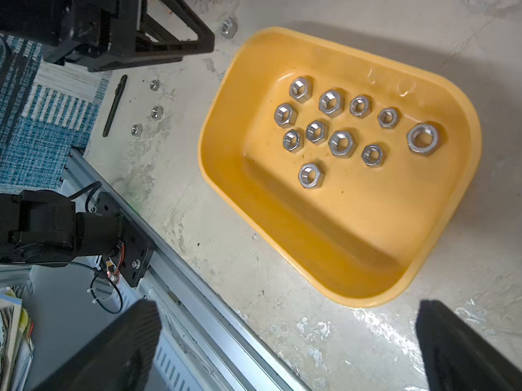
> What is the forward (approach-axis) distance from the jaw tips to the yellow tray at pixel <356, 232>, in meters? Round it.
0.14
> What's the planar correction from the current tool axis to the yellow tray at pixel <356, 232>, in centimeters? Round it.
right 6 and down 9
